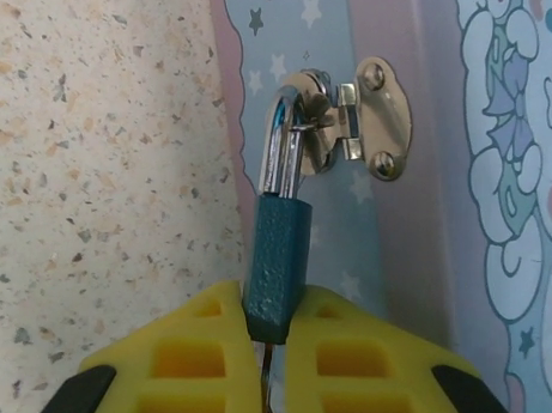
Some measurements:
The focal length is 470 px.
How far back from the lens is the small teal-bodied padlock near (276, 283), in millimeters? approx. 79 mm
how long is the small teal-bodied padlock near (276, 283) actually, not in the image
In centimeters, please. approx. 5 cm
